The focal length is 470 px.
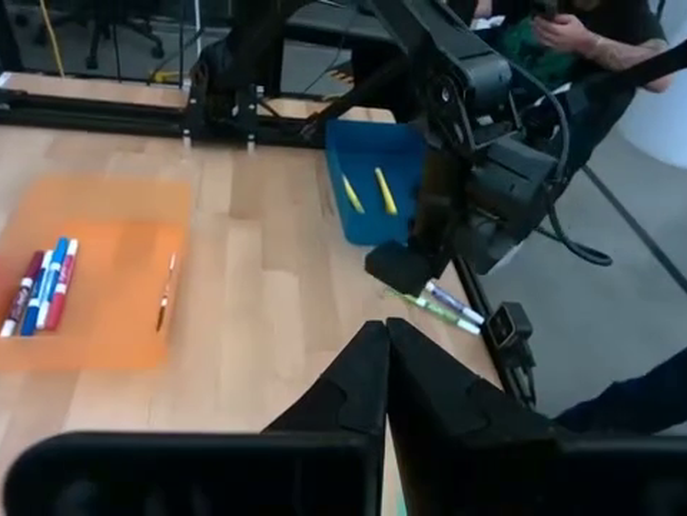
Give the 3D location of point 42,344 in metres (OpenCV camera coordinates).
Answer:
(-0.279, 0.080, 0.424)

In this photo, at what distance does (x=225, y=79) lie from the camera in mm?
718

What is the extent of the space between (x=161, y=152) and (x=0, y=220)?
24.9 cm

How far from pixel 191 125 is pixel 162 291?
13.83 inches

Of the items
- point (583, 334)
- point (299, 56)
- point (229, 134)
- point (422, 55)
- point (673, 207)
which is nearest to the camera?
point (422, 55)

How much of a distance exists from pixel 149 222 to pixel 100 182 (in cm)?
7.8

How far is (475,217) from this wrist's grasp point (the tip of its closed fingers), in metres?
0.377

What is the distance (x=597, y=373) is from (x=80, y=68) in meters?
3.037

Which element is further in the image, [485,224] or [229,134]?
[229,134]

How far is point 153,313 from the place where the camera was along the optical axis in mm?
529

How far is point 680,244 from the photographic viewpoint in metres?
2.369

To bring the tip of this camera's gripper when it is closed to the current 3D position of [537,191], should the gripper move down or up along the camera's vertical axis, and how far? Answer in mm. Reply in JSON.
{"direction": "up", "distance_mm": 77}

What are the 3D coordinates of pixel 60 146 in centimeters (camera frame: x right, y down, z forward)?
(-44.2, -17.3, 71.9)

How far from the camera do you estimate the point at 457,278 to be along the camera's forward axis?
66.9 cm

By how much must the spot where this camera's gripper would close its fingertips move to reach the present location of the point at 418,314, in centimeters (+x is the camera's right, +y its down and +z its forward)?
(8.8, 5.4, 49.8)

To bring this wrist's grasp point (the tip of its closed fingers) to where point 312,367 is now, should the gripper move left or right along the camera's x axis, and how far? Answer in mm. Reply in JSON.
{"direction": "left", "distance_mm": 45}

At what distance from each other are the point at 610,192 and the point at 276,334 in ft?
8.645

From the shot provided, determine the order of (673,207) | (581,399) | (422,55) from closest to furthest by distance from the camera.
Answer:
(422,55), (581,399), (673,207)

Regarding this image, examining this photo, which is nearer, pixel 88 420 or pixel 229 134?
pixel 88 420

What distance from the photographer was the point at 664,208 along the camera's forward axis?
2602 mm

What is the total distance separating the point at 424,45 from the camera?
410mm

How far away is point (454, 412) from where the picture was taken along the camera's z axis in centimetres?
6.4

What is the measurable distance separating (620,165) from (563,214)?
85.8cm

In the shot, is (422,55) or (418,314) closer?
(422,55)

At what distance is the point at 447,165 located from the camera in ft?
1.460

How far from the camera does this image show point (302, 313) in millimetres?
571

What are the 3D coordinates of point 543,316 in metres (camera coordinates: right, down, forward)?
(0.783, 0.228, 1.813)
